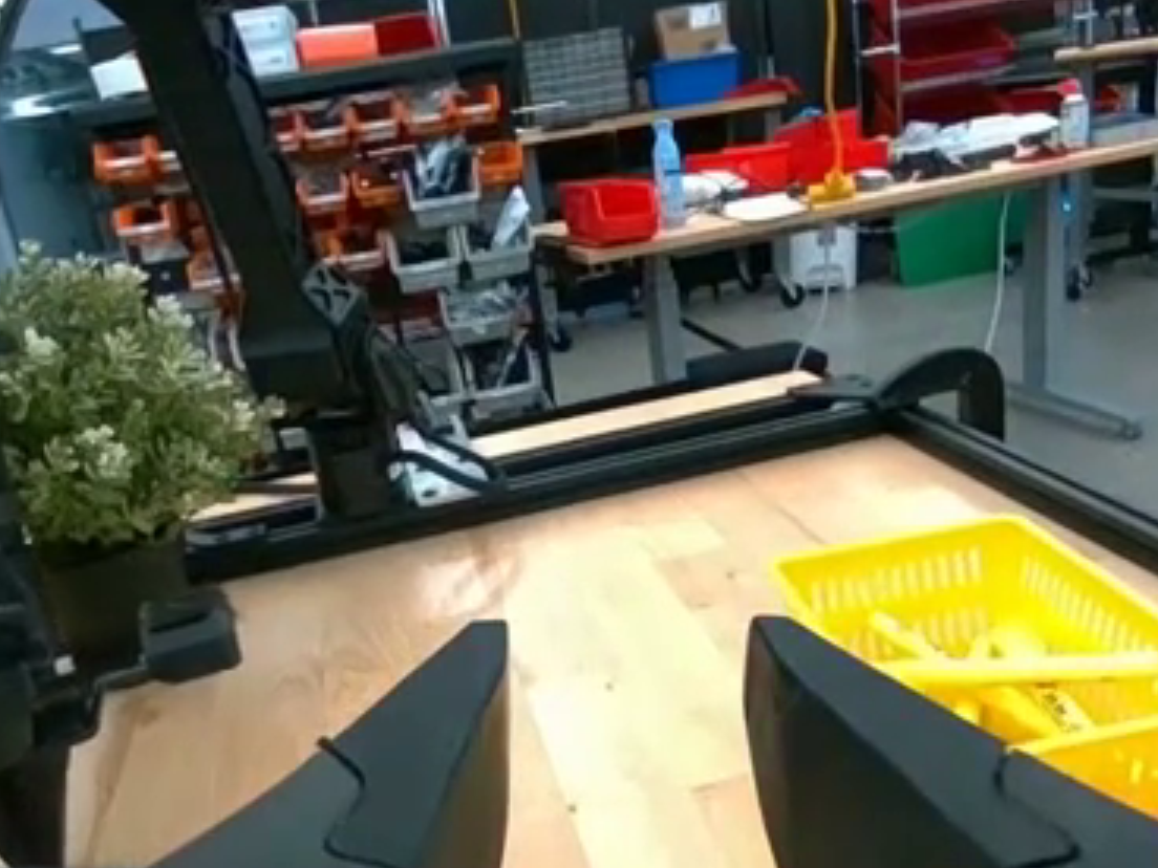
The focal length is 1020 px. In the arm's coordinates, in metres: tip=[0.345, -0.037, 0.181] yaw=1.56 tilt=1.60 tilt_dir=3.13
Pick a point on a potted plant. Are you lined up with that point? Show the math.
Potted plant: pixel (127, 416)
Where the gripper would land if it went straight down: below the image
Offset right in the image ≈ -0.208 m
Offset up in the image ≈ 0.358 m
Image right, in the arm's axes = (cos(yaw), sin(yaw)) = (cos(1.56), sin(1.56)) = (0.011, 1.000)
Image up, in the arm's axes = (-sin(yaw), cos(yaw)) = (-1.000, 0.011)
Move = offset right * image right + offset up * image up = -0.208 * (0.011, 1.000) + 0.358 * (-1.000, 0.011) = (-0.360, -0.204) m
Goal = tip + move = (0.345, -0.037) + (-0.360, -0.204) = (-0.015, -0.241) m
Distance to move = sqrt((-0.360)^2 + (-0.204)^2) = 0.414 m
Lined up (within 0.02 m)? 0.414 >= 0.02, so no
